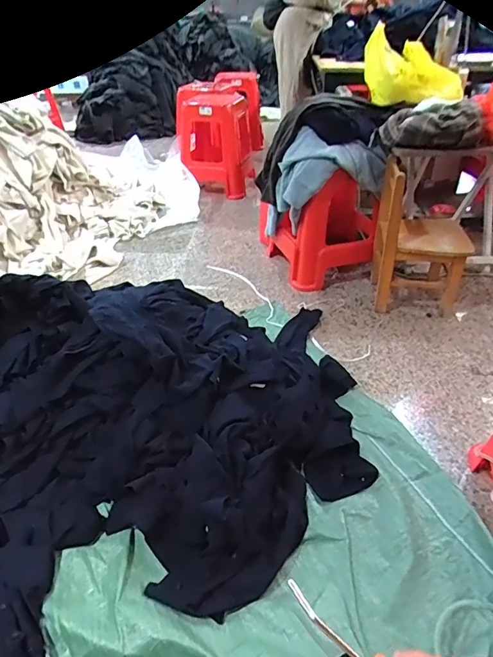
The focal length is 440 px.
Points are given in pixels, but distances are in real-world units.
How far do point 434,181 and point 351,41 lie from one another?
80.3 cm

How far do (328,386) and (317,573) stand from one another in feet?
1.625

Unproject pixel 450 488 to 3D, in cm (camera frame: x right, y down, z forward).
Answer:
(47.0, 36.8, 101.4)

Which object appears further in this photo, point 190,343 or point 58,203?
point 58,203

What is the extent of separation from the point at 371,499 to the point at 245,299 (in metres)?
0.906

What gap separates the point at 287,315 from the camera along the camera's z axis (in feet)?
5.221

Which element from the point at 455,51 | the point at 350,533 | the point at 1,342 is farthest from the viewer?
the point at 455,51

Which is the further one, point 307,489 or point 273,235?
point 273,235

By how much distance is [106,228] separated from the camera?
2108 millimetres

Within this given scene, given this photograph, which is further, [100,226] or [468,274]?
[100,226]

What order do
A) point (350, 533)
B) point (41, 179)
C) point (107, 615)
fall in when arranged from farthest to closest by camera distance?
1. point (41, 179)
2. point (350, 533)
3. point (107, 615)

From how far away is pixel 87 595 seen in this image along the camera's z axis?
85.6 centimetres

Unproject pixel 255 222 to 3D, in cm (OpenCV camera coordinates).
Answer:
(4.4, -53.7, 224.2)

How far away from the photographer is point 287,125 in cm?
153.2

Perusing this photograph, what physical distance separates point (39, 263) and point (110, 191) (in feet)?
2.493

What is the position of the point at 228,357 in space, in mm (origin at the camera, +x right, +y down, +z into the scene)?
(-44, 70, 1059)

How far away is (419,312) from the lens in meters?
1.599

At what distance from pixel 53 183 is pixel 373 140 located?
1.365 metres

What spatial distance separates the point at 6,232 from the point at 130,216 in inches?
25.11

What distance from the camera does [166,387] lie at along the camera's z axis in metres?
1.022

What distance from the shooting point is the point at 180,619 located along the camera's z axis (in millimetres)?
809

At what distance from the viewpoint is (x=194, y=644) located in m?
0.759

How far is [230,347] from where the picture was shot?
1.110m
